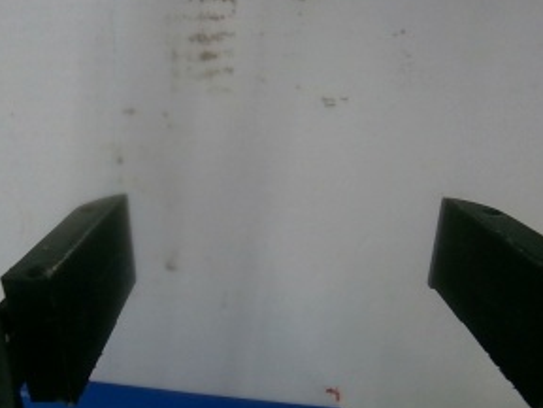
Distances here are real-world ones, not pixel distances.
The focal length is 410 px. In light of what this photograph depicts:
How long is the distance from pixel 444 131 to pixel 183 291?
0.632ft

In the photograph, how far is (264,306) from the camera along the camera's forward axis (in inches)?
10.47

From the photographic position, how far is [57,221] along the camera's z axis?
0.26m

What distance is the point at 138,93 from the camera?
255 millimetres

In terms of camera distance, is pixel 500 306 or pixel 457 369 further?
pixel 457 369

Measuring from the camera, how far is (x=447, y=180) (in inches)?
10.30

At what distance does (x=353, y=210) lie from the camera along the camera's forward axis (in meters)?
0.26

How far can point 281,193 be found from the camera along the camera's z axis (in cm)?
26.1

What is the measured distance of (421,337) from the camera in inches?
10.59

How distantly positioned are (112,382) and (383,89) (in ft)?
0.85

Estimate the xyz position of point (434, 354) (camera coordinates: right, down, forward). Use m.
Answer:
(0.104, 0.097, 0.270)

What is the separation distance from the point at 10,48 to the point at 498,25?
12.00 inches

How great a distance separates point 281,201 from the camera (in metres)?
0.26

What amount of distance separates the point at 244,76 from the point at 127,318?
6.88 inches

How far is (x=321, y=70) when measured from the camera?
0.838 ft

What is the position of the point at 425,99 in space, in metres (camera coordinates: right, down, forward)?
(0.093, -0.064, 0.258)

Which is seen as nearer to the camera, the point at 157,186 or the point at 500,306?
the point at 500,306

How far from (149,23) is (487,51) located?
0.21 meters

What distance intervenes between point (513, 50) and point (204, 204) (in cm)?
21.0

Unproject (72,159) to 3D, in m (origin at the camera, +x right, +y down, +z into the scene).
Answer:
(-0.130, -0.029, 0.258)

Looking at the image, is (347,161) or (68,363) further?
(347,161)
